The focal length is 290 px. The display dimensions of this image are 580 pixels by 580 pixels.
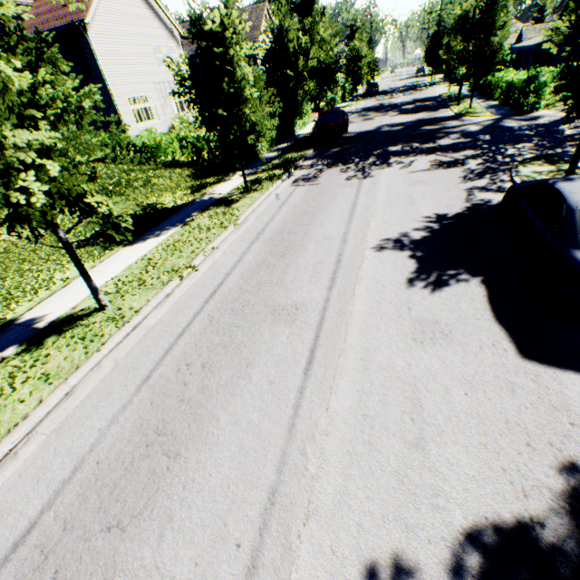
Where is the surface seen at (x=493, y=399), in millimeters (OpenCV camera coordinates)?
(2740, 1471, 3906)

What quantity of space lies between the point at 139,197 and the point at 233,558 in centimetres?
1430

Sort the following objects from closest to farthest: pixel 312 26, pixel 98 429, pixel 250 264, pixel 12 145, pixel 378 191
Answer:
pixel 12 145 < pixel 98 429 < pixel 250 264 < pixel 378 191 < pixel 312 26

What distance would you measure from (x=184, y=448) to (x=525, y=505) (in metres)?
3.96

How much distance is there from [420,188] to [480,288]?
6.05m

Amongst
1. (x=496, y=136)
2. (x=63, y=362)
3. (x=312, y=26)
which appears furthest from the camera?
(x=312, y=26)

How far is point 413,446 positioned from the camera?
3.56m

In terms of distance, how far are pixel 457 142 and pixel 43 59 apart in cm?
1684

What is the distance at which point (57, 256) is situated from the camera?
9.35m

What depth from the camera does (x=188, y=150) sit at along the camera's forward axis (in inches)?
715

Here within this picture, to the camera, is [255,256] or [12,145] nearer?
[12,145]

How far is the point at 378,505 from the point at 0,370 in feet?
22.8

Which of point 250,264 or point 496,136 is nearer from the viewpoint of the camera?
point 250,264

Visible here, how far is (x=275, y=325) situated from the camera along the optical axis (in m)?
5.64

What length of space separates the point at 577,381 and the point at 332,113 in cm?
2052

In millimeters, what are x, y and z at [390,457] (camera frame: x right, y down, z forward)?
(1208, 2017, 3498)

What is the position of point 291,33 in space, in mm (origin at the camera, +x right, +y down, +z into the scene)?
(67, -12642, 14320)

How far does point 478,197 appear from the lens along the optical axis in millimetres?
9273

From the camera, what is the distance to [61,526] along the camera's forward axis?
3381 millimetres

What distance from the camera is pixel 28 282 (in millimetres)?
8305

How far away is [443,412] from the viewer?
3844 mm

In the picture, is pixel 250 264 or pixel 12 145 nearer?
pixel 12 145

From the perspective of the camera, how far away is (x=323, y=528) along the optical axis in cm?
303
